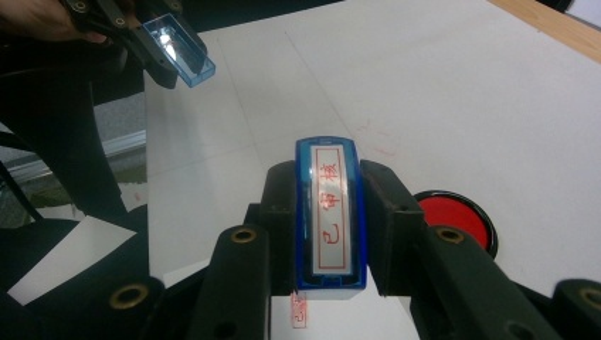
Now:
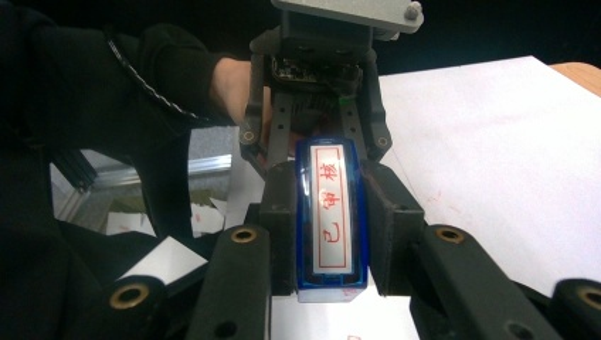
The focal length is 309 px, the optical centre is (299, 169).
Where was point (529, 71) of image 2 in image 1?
out of view
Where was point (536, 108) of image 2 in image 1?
[453, 26]
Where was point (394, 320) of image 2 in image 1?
hidden
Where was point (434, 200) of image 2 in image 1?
[364, 130]
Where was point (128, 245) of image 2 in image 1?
[31, 237]
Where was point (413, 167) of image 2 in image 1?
[340, 100]
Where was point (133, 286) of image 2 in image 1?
on the gripper
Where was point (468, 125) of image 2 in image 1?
[391, 51]
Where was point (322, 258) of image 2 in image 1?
moved
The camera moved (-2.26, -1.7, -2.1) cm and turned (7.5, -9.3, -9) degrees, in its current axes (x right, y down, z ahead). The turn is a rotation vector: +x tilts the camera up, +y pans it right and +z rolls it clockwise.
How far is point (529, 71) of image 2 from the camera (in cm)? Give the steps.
In image 1: out of view, so can't triangulate
Depth by eye ≈ 47.2 cm
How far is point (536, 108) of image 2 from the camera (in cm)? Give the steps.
In image 1: (453, 26)
Lens distortion: small
Without the rotation = (453, 26) rotated by (-7.5, 9.3, 9) degrees = (531, 91)
Shift in y = 91 − 108 = -17 px
Pixels from centre = 91 − 169 = -78 px
Depth = (focal length × move down − pixels from centre × move ahead) / shift = (309 × (-1.7) − (-78) × (-2.1)) / (-17) = (-525.3 − 163.8) / (-17) = -689.1 / (-17) = 40.5 cm
